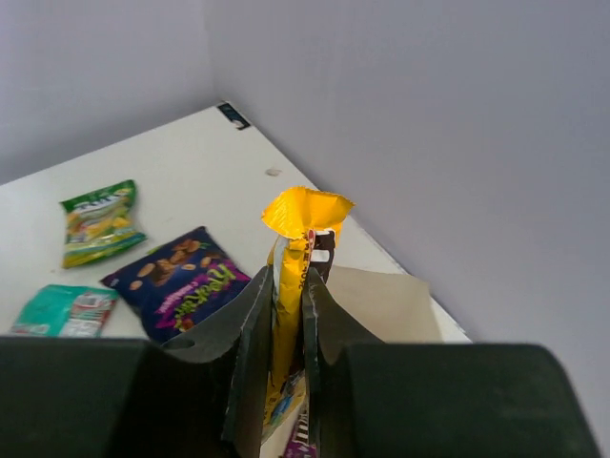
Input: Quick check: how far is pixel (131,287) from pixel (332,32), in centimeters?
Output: 48.2 cm
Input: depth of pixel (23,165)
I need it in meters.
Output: 0.763 m
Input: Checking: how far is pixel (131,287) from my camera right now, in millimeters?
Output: 559 mm
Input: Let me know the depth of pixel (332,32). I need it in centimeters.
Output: 54.4 cm
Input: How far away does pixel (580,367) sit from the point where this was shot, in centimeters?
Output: 47.2 cm
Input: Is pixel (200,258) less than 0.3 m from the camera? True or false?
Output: False
